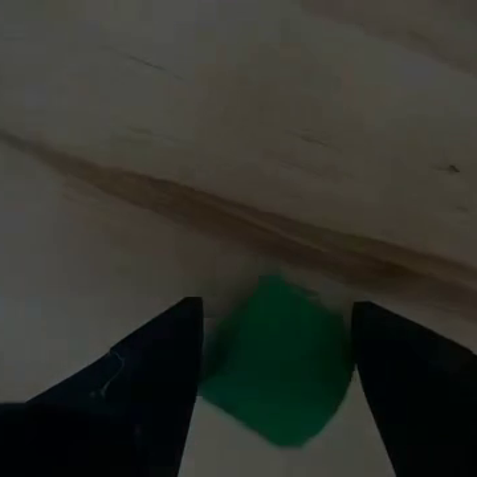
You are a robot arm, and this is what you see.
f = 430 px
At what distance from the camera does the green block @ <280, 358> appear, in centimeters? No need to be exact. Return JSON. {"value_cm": 10}
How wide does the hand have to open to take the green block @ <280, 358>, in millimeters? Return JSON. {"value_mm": 35}
